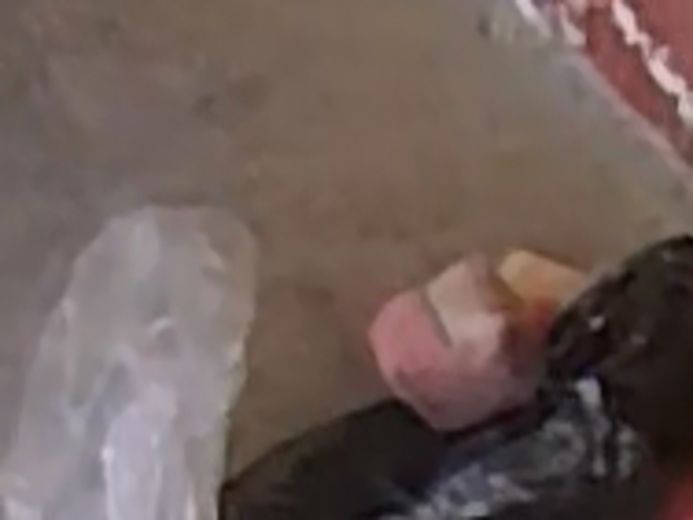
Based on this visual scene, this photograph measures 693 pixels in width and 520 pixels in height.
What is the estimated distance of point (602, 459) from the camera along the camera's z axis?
39.99 inches

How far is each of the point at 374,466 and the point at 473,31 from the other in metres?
0.44

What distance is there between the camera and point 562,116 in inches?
55.12

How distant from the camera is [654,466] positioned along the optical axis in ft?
3.39

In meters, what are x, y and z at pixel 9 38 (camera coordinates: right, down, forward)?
(-0.221, -0.144, 1.390)

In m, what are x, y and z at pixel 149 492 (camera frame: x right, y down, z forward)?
(-0.091, 0.107, 0.991)

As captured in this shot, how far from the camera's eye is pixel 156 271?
1095mm

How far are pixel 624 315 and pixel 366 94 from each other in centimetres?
38.2

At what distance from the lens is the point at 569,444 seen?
100.6cm

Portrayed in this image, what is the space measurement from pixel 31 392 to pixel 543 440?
0.26m

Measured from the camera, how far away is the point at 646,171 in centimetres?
134.3

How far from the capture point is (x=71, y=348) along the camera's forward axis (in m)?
1.08

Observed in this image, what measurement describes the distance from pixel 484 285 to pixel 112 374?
23.2 centimetres

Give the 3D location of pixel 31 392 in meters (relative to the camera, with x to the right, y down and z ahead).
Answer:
(-0.160, 0.068, 1.089)

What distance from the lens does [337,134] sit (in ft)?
4.75

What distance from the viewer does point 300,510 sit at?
41.26 inches
